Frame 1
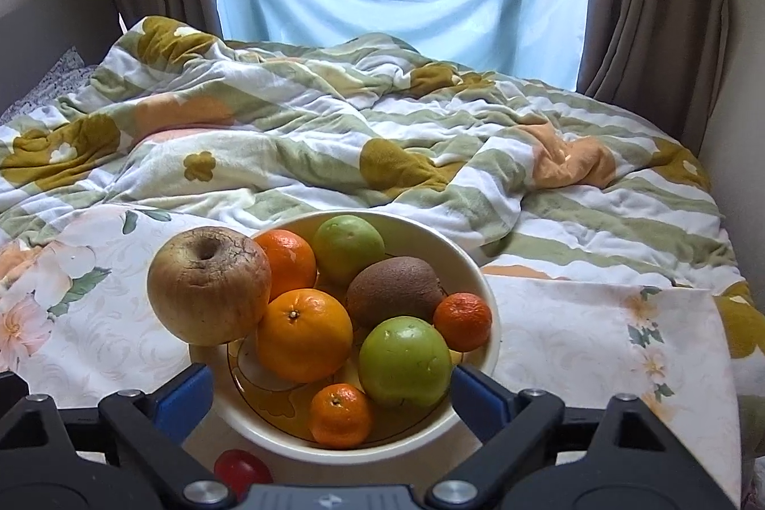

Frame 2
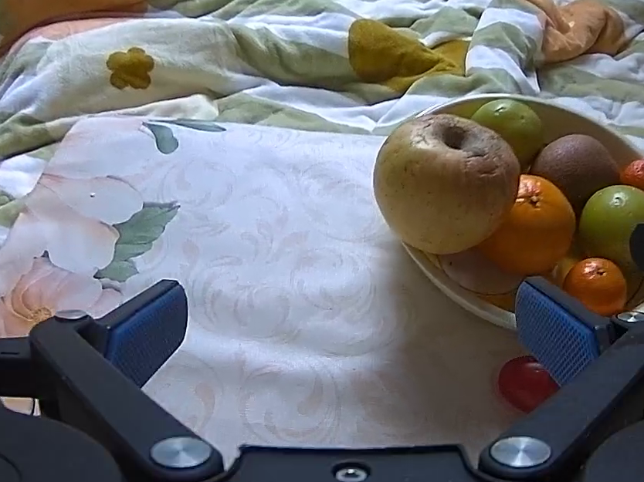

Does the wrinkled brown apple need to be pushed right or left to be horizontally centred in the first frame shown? right
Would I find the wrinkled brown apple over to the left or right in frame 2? right
